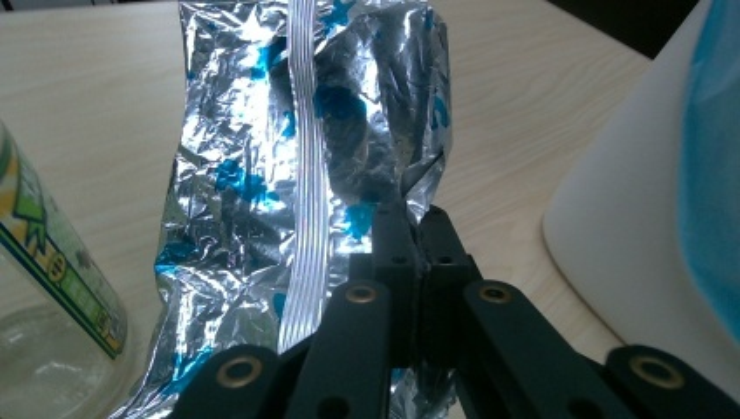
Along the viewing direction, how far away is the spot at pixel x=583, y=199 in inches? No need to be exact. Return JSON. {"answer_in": 8}
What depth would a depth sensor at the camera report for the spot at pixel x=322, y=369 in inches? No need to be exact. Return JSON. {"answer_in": 2}
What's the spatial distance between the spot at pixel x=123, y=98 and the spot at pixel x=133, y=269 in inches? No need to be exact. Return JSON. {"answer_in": 5}
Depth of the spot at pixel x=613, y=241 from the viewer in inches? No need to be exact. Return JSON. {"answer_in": 7}
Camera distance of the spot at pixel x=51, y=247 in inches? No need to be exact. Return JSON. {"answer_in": 4}
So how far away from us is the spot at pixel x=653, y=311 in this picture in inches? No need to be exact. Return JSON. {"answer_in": 7}
